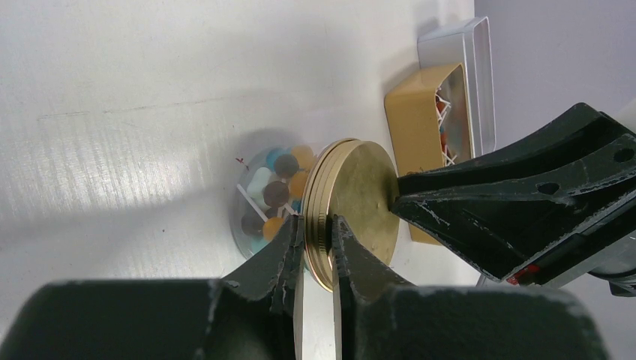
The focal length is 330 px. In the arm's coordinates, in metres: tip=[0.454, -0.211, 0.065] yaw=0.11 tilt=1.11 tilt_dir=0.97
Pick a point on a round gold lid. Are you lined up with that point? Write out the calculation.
Round gold lid: pixel (352, 183)
Where the gripper would land, going straight down: (257, 212)
Error right in the image ≈ 0.012 m
Error up in the image ≈ 0.019 m
Image right, in the arm's axes = (cos(yaw), sin(yaw)) = (cos(0.11), sin(0.11)) = (0.994, 0.110)
Image up, in the arm's axes = (-sin(yaw), cos(yaw)) = (-0.110, 0.994)
Move = error right · image right + error up · image up = 0.012 · (0.994, 0.110) + 0.019 · (-0.110, 0.994) = (0.010, 0.020) m
Target = tip + move = (0.454, -0.211) + (0.010, 0.020) = (0.464, -0.191) m
Distance to move = √(0.010² + 0.020²) = 0.022 m
Lined up (within 0.02 m)? 0.022 ≥ 0.02, so no
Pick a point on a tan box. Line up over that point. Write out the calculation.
Tan box: pixel (409, 100)
Where the gripper would land, going straight down: (257, 212)
Error right in the image ≈ 0.164 m
Error up in the image ≈ 0.073 m
Image right, in the arm's axes = (cos(yaw), sin(yaw)) = (cos(0.11), sin(0.11)) = (0.994, 0.110)
Image up, in the arm's axes = (-sin(yaw), cos(yaw)) = (-0.110, 0.994)
Move = error right · image right + error up · image up = 0.164 · (0.994, 0.110) + 0.073 · (-0.110, 0.994) = (0.155, 0.091) m
Target = tip + move = (0.454, -0.211) + (0.155, 0.091) = (0.609, -0.120) m
Distance to move = √(0.155² + 0.091²) = 0.180 m
Lined up to begin with (within 0.02 m)? 0.180 ≥ 0.02, so no
